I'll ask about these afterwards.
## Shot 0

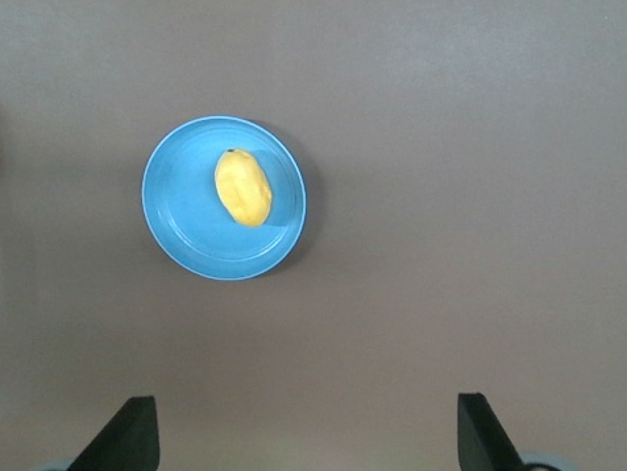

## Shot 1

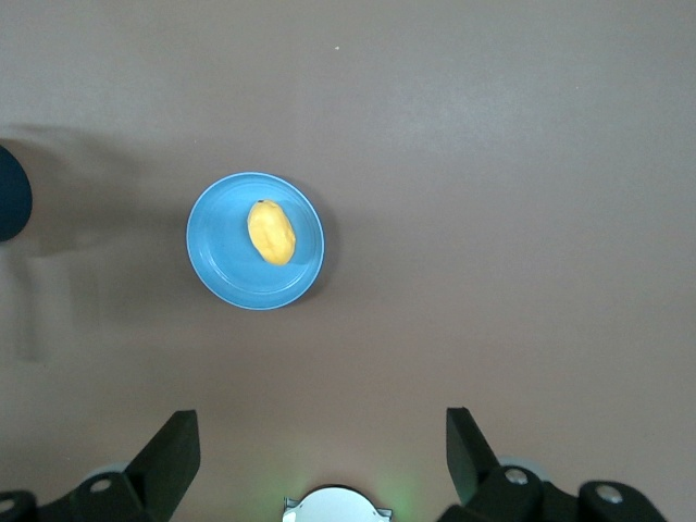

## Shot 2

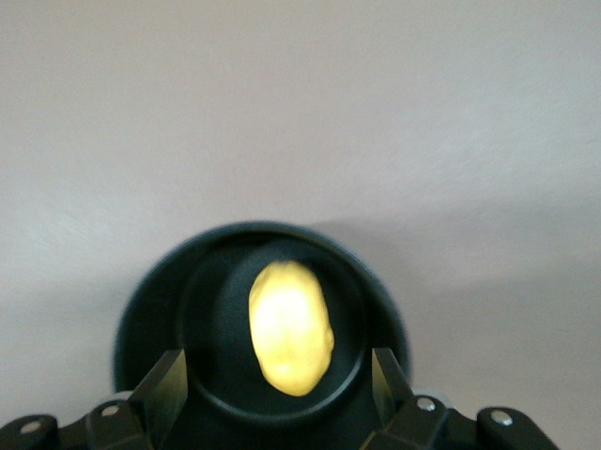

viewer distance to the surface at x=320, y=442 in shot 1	685 millimetres
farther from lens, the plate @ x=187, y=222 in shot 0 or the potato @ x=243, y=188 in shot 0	the plate
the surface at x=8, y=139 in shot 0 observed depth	648 millimetres
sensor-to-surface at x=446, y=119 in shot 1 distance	556 millimetres
